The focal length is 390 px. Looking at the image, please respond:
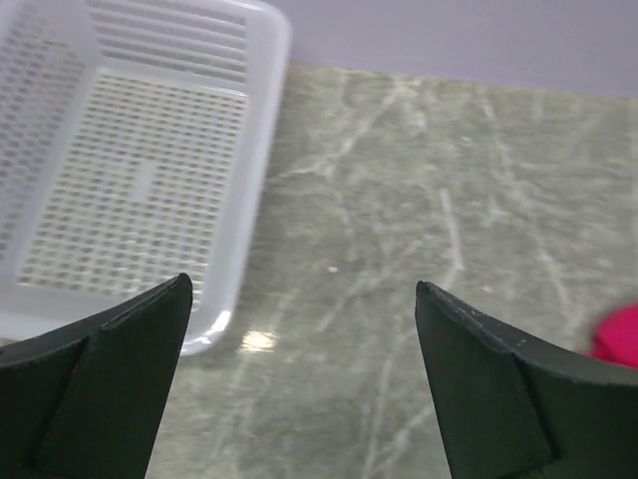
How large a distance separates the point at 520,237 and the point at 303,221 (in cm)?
26.1

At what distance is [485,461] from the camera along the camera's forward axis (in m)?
0.09

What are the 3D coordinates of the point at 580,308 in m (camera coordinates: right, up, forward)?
(0.302, -0.077, 0.443)

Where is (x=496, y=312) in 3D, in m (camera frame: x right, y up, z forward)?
(0.198, -0.078, 0.429)

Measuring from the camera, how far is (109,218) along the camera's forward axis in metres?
0.41

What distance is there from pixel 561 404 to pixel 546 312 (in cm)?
44.0

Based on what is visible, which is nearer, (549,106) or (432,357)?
(432,357)

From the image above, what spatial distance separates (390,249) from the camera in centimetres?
43.7

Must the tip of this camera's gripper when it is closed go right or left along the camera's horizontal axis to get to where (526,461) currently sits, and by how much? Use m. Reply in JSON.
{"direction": "right", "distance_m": 0.045}

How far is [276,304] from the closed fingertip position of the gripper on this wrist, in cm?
26.0

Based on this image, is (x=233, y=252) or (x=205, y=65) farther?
(x=205, y=65)

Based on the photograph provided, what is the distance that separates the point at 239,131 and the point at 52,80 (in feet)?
0.65

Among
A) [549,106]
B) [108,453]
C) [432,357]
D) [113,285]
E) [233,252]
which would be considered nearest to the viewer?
[108,453]

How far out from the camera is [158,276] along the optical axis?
1.292 feet

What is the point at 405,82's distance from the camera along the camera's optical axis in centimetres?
51.6

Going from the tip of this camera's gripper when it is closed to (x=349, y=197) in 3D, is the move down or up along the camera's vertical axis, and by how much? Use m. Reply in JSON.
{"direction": "up", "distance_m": 0.070}

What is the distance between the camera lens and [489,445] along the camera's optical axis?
0.277ft

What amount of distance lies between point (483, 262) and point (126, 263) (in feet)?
1.28

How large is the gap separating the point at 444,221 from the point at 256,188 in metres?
0.24

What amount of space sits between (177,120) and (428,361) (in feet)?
1.38

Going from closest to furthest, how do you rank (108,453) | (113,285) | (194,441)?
(108,453) → (194,441) → (113,285)

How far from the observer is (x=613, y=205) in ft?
1.63

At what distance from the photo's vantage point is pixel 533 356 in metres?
0.08

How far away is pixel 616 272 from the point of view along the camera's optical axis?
464 millimetres

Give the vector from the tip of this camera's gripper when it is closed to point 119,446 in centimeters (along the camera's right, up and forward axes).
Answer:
(-4.4, -3.4, -5.2)

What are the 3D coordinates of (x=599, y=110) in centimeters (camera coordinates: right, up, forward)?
(39.9, 18.6, 54.5)

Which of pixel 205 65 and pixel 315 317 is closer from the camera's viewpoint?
pixel 315 317
